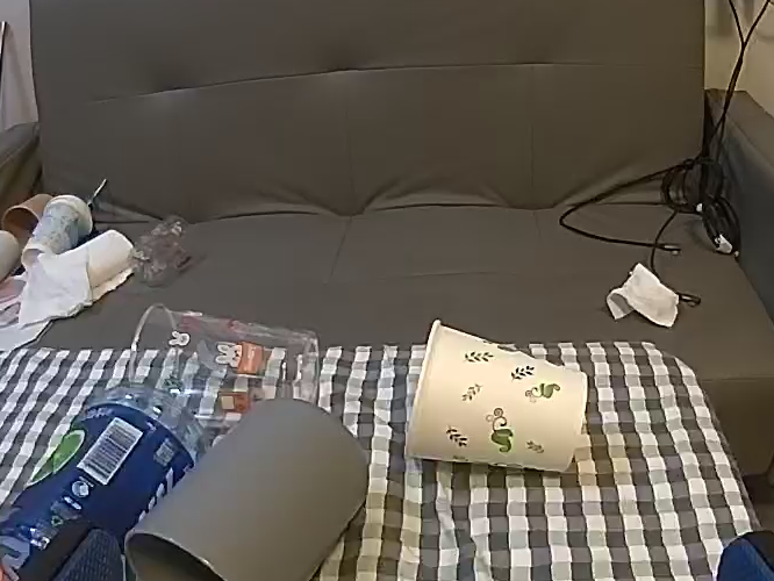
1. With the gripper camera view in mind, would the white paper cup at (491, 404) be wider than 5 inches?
nope
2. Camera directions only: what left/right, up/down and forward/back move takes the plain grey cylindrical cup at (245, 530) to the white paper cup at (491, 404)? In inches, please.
right: 4.0; up: 1.7; forward: 2.7
